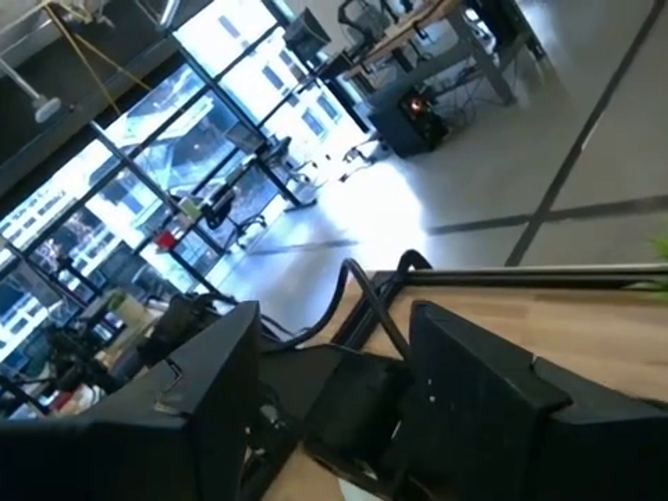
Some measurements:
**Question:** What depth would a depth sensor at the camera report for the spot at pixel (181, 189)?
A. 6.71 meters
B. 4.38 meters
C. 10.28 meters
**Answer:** B

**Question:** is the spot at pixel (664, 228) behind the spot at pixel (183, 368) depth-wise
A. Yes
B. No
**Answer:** A

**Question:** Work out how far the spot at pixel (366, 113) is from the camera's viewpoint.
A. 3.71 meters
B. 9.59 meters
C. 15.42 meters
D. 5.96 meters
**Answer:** A

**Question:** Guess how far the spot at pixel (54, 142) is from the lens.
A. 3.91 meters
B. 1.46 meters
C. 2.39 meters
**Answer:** A

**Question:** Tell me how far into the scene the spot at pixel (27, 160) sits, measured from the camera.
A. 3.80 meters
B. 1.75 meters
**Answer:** A

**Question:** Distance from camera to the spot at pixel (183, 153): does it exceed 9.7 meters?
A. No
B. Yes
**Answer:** A

